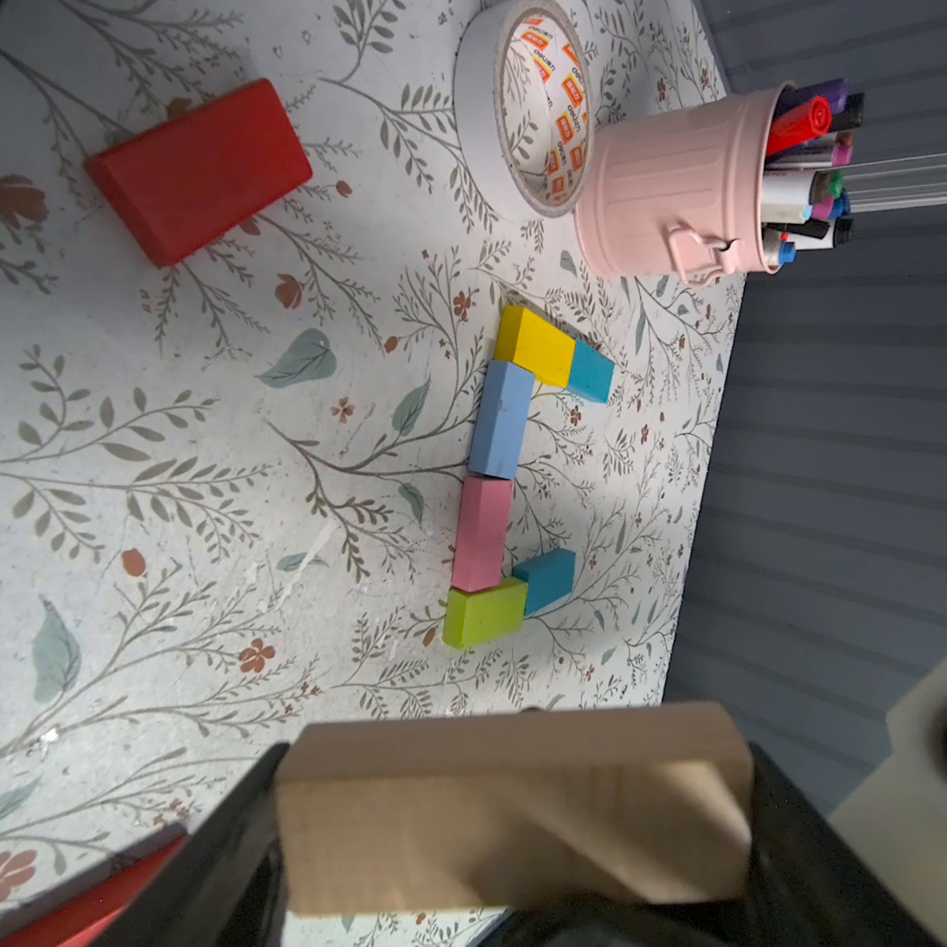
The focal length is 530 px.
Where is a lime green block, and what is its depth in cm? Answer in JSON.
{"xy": [485, 613], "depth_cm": 31.2}
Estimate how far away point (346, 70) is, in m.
0.21
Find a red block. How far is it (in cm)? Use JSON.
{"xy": [211, 166], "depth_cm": 16.1}
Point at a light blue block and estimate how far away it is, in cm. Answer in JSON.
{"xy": [511, 383], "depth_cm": 29.7}
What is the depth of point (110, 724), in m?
0.18
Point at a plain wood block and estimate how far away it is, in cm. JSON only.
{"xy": [522, 810], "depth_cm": 7.9}
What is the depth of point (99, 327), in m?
0.16
